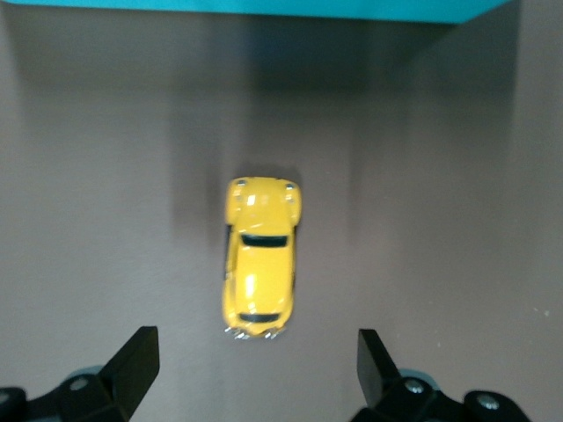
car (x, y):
(260, 267)
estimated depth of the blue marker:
Not in this picture
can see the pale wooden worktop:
No
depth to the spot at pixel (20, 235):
21.1 centimeters
